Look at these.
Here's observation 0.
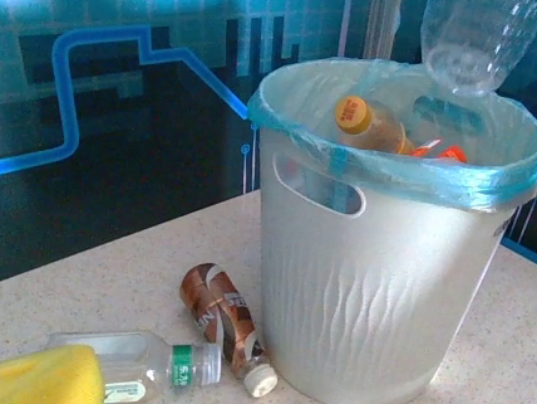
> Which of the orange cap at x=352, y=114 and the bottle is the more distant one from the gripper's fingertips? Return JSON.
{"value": "bottle"}
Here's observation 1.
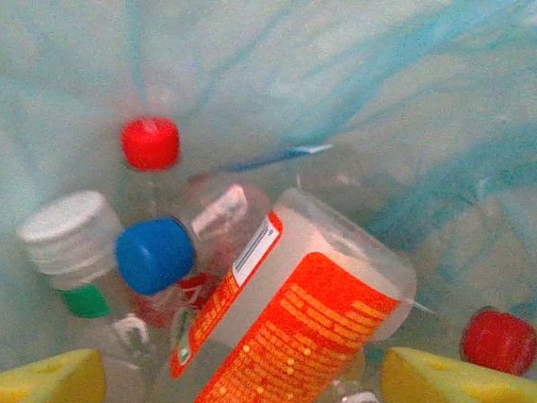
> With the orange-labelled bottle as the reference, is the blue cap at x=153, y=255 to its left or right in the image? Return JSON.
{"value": "left"}
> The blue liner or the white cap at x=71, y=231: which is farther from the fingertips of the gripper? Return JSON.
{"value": "blue liner"}
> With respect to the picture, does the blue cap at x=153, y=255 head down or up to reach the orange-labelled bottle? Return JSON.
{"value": "down"}
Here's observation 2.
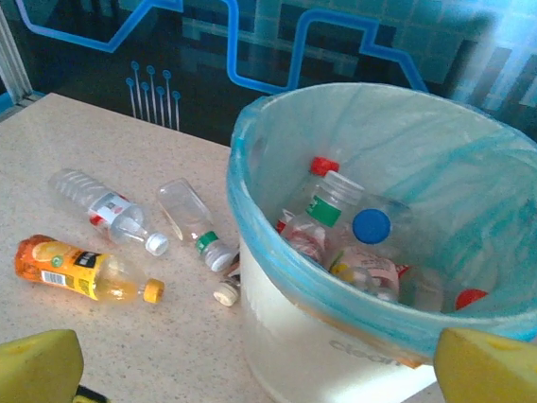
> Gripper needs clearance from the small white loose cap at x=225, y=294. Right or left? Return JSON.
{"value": "right"}
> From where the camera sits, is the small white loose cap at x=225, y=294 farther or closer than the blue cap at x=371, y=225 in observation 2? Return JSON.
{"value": "farther"}
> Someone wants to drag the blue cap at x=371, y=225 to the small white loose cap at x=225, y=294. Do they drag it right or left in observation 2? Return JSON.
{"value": "left"}
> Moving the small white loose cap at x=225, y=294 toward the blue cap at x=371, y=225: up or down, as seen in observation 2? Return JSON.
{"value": "up"}
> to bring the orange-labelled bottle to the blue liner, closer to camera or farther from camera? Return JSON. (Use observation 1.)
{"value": "farther"}
